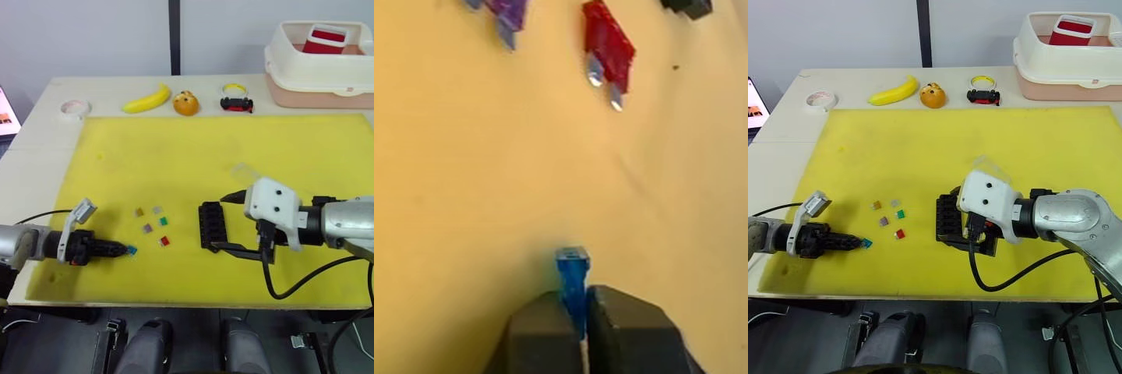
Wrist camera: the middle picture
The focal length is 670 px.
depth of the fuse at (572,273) 98 mm
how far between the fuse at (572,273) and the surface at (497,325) 16 mm
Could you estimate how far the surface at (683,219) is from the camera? 168 mm
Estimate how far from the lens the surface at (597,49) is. 144 mm
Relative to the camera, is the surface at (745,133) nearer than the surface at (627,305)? no
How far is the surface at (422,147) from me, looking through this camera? 87 mm
